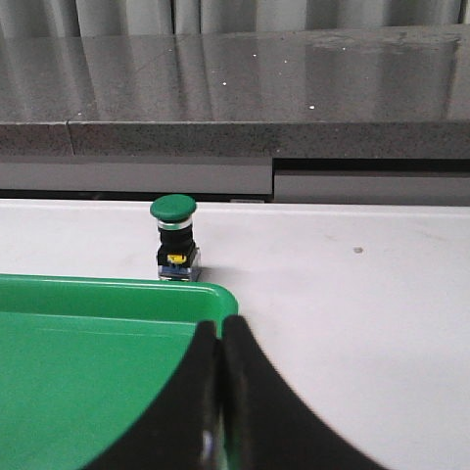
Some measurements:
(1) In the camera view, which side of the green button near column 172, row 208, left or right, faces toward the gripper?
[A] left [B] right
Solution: B
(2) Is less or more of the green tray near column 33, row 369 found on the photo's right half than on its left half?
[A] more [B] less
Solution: B
